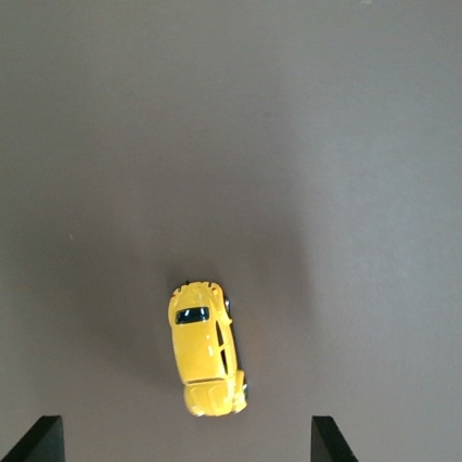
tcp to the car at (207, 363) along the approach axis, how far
134 mm
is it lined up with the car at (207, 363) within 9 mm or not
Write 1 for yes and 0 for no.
0
